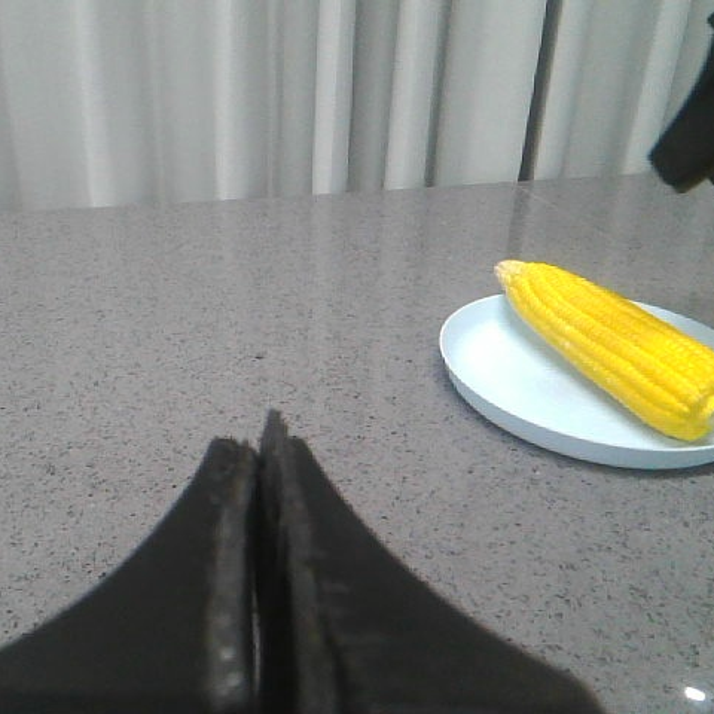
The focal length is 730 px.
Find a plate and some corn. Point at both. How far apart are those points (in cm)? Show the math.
Plate: at (506, 372), depth: about 45.4 cm
Corn: at (668, 378), depth: about 38.5 cm
Difference across the image: about 6.1 cm
Depth difference = 45.4 - 38.5 = 6.9 cm
Total distance = sqrt(difference across the image^2 + depth difference^2) = sqrt(6.1^2 + 6.9^2) = 9.2 cm
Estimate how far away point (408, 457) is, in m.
0.38
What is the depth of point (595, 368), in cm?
41.8
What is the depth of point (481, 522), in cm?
34.0
